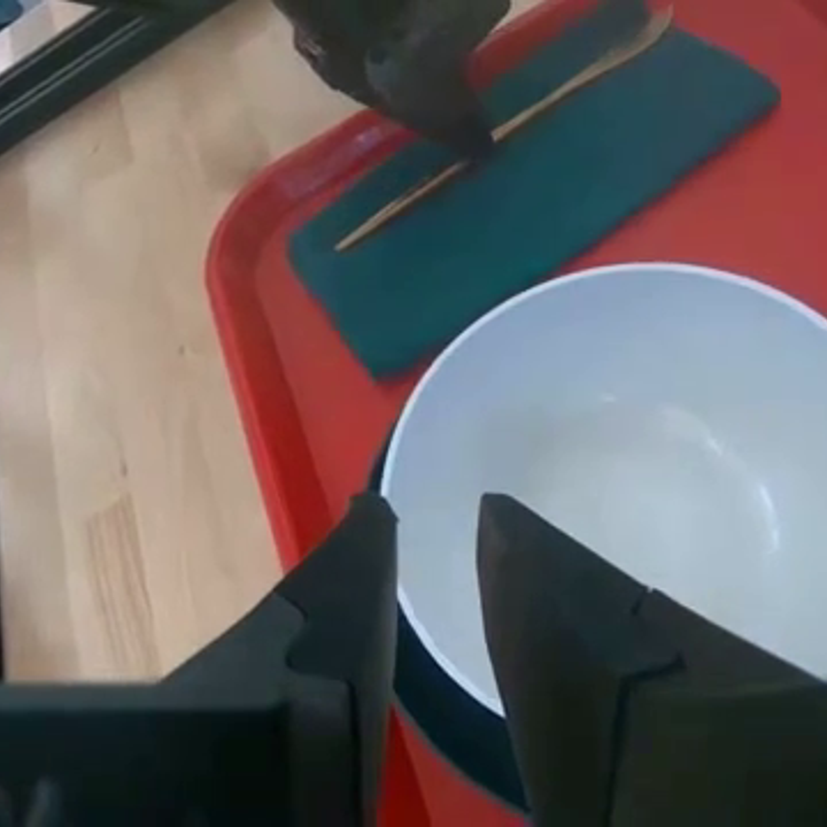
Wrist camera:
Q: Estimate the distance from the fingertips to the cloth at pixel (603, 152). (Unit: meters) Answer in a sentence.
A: The gap from the gripper tips to the cloth at pixel (603, 152) is around 0.313 meters.
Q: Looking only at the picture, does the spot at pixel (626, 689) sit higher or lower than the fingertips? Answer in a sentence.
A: The spot at pixel (626, 689) is lower in the picture.
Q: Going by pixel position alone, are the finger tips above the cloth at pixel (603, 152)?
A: No.
